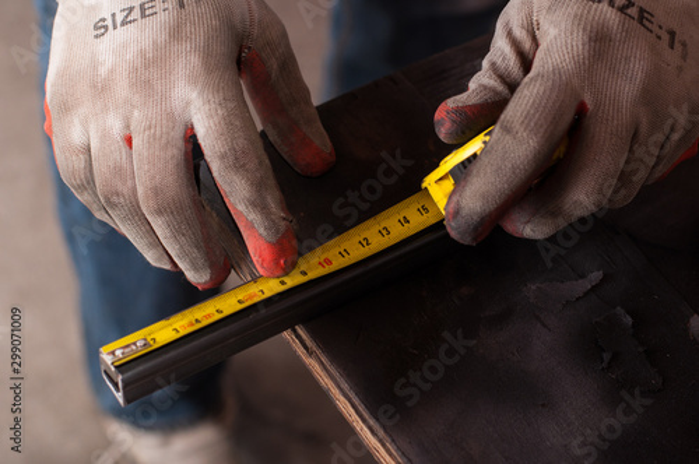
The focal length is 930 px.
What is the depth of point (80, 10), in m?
0.415
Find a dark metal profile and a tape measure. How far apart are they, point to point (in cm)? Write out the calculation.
Dark metal profile: pixel (271, 316), depth ≈ 39.0 cm
Tape measure: pixel (313, 262), depth ≈ 40.1 cm
Difference in the image plane ≈ 2.9 cm
Depth difference = 40.1 − 39.0 = 1.1 cm
Distance = √(difference in the image plane² + depth difference²) = √(2.9² + 1.1²) = 3.1 cm
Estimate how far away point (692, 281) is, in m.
0.428
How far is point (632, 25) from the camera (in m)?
0.397
